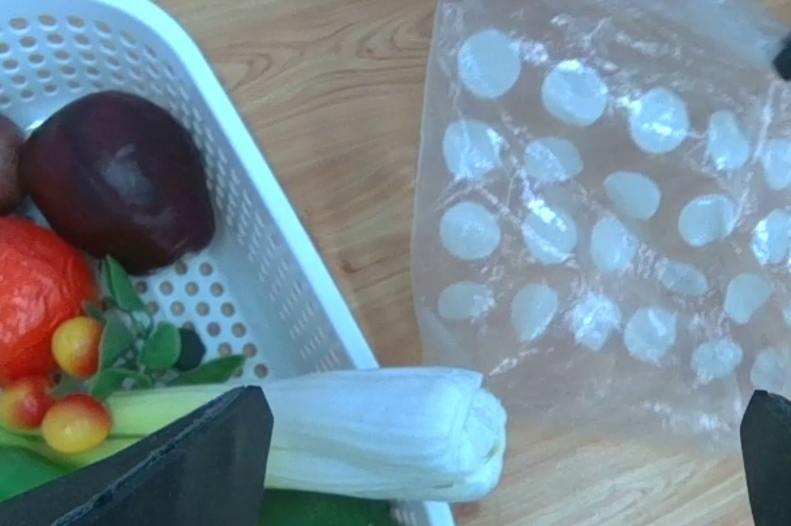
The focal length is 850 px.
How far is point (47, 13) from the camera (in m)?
0.371
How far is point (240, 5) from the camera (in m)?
0.470
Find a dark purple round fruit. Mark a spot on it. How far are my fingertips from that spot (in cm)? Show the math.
Where the fingertips would meet: pixel (505, 415), depth ≈ 14.9 cm
Dark purple round fruit: pixel (112, 171), depth ≈ 36.3 cm
Forward = object depth - fingertip depth = 36.3 - 14.9 = 21.4 cm
Right of the fingertips ≈ -17.1 cm
Down from the fingertips ≈ -7.8 cm
Straight-line distance = √(forward² + right² + down²) = √(21.4² + (-17.1)² + (-7.8)²) = 28.5 cm
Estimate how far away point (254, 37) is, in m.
0.469
